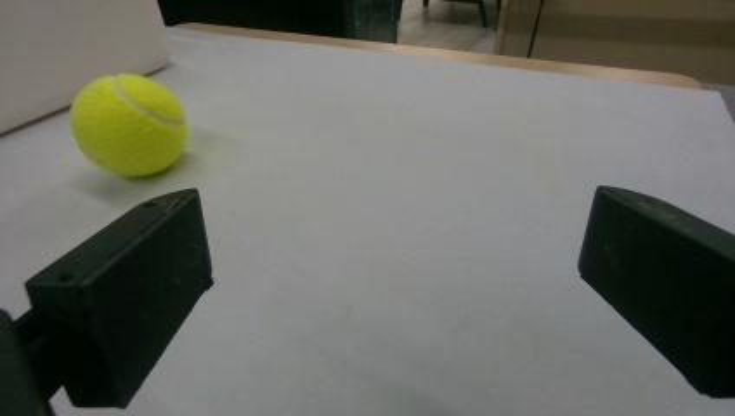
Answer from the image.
[request] Answer this for the image: the surface at (143, 215) closer to the camera than the surface at (40, 134)? Answer yes or no.
[reply] Yes
[request] i need the depth for the surface at (656, 314)
[reply] Around 7.2 centimetres
[request] Say the depth of the surface at (612, 312).
[reply] Around 16.1 centimetres
[request] Depth reading at the surface at (58, 167)?
[reply] Around 27.8 centimetres
[request] Quick one: depth of the surface at (605, 288)?
[reply] Around 8.4 centimetres
[request] How far is the surface at (481, 68) from me, looking through this camera?
[reply] Around 39.1 centimetres
[request] How much distance lies between the surface at (656, 314) and the surface at (481, 68), point to point?
[reply] Around 36.5 centimetres
[request] Quick check: how far is the surface at (40, 134) from the surface at (143, 215)?
[reply] Around 34.7 centimetres
